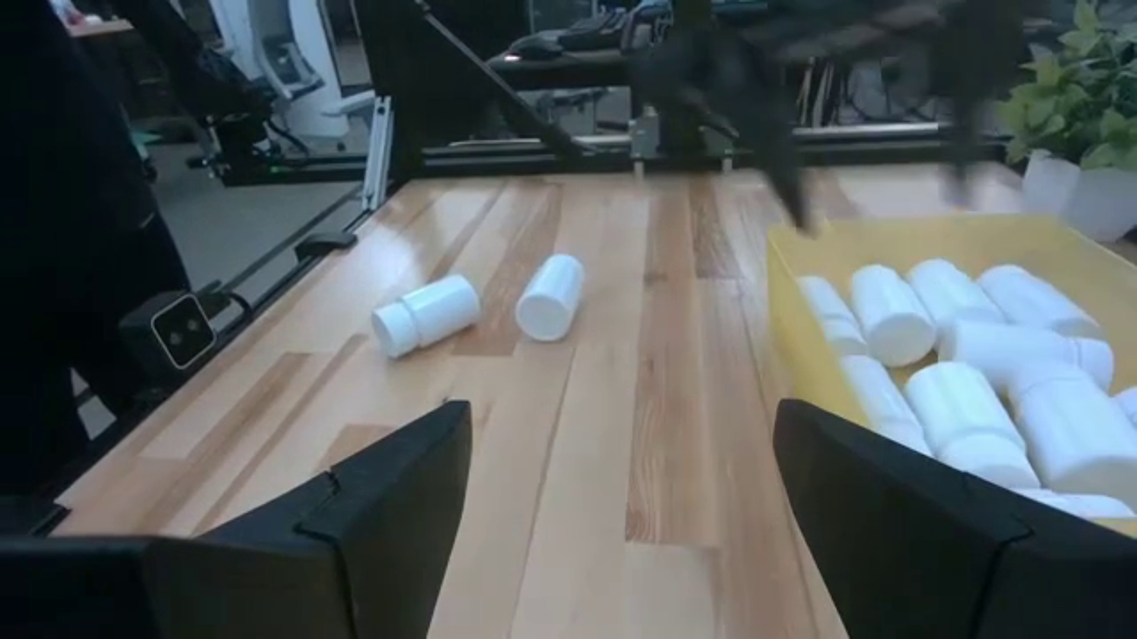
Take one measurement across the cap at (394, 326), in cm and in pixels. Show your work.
True size ≈ 3.3 cm
Endpoints: (387, 306), (404, 351)
Size in the image = √((404 − 387)² + (351 − 306)²) = 48 px
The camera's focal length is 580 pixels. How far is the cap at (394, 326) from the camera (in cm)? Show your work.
Distance from the camera = focal length × true size / size in the image = 580 × 3.3 / 48 = 39.9 cm
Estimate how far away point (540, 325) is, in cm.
40.4
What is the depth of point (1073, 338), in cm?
32.2
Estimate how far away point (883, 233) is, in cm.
39.0
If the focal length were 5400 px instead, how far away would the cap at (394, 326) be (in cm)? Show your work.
Distance from the camera = focal length × true size / size in the image = 5400 × 3.3 / 48 = 371.2 cm
